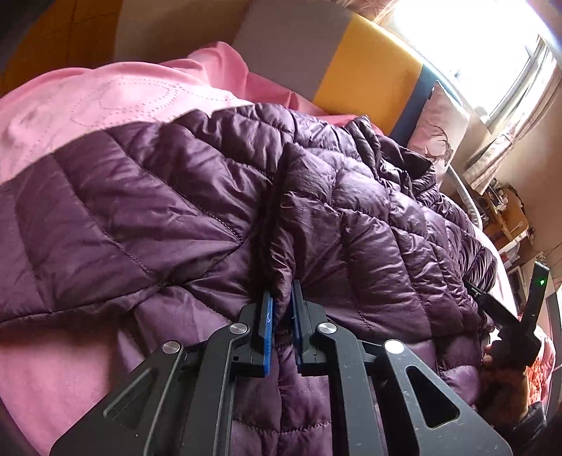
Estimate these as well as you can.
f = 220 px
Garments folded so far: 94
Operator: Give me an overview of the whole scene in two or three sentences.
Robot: A dark purple quilted jacket lies crumpled over pink fabric, with black gripper fingers in the foreground and a hand holding another black device at the right edge. Behind it is a panel with grey, yellow and blue stripes. A bright window with curtains is in the top right.
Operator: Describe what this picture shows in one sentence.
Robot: A black gripper reaches over a dark purple quilted garment spread on a pink surface, with a second gripper at the right.
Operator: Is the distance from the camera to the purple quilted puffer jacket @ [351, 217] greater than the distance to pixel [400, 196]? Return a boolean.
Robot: False
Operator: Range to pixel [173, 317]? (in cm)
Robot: ~8.1 cm
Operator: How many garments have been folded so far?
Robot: 94 garments
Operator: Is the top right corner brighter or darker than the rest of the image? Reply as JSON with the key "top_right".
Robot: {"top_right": "brighter"}
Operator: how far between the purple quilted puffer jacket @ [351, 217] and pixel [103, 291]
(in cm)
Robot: ~14.3 cm
